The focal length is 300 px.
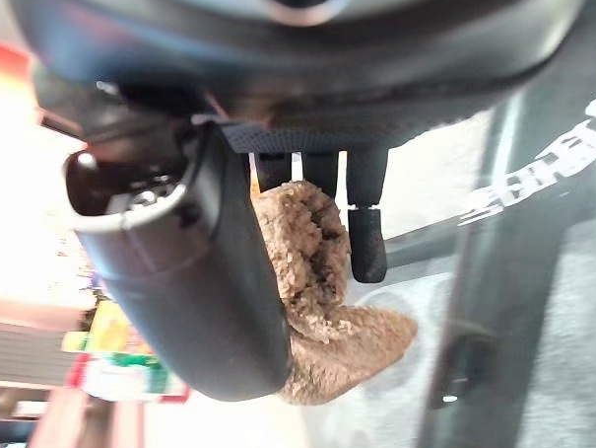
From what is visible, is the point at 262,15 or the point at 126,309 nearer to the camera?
the point at 262,15

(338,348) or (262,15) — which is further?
(338,348)

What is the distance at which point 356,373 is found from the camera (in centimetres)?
10.5

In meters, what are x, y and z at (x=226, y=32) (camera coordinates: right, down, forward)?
(-0.011, -0.028, 0.045)

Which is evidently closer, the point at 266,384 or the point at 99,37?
the point at 99,37

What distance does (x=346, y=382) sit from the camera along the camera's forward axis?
103 mm

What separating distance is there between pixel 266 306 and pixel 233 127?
0.149 ft

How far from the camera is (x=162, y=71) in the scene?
0.049 metres

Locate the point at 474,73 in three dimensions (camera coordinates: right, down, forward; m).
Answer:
(0.029, -0.024, 0.050)

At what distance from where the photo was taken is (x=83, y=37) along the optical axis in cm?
4.4

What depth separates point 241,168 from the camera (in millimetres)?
69

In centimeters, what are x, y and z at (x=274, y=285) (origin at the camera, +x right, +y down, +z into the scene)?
(-0.7, 1.7, 8.3)

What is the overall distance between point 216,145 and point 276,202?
0.178 feet

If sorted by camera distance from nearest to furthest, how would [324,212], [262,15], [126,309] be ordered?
[262,15] → [126,309] → [324,212]

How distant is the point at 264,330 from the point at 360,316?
0.143 ft

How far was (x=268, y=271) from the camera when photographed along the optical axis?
79mm

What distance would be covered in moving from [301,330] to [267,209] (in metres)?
0.045

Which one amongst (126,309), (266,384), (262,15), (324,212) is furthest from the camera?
(324,212)

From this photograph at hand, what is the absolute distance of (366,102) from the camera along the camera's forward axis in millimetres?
54

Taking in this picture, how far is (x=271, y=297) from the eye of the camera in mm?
80

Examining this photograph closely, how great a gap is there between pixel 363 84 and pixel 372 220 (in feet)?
0.283

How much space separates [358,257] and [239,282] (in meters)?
0.073

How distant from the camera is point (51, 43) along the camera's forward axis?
0.148 ft
